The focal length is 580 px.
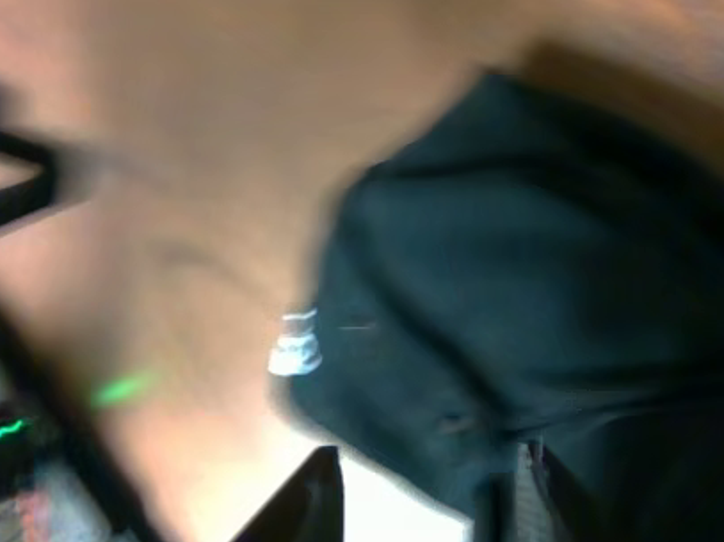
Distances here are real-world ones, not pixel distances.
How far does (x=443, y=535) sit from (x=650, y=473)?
0.13 metres

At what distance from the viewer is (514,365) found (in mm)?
161

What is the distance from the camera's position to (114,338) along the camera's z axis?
37.8 centimetres

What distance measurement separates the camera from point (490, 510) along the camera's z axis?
0.545 ft

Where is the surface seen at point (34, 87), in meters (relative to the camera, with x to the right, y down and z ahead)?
(-0.202, -0.114, 0.383)

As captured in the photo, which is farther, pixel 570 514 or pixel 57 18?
pixel 57 18

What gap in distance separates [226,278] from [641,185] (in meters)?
0.21

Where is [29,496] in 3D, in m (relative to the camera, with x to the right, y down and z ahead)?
(-0.220, 0.151, 0.408)

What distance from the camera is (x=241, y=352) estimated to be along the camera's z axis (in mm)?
309

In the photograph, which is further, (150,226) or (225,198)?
(150,226)

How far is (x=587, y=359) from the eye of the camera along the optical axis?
0.15 metres

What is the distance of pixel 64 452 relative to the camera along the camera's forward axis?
408 mm

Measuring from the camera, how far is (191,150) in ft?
1.00

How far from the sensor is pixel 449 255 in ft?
0.55

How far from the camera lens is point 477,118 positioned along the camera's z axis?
18.2 cm

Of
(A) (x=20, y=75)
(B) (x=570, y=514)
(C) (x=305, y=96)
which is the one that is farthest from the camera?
(A) (x=20, y=75)

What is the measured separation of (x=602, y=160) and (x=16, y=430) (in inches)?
16.33

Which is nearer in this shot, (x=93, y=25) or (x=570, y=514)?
(x=570, y=514)

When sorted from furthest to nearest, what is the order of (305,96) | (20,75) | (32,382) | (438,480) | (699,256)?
1. (32,382)
2. (20,75)
3. (305,96)
4. (438,480)
5. (699,256)

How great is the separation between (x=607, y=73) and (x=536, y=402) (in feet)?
0.35

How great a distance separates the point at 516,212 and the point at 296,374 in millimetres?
97

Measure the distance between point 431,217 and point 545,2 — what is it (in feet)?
0.29

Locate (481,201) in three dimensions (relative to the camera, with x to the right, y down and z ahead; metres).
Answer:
(0.034, -0.020, 0.163)
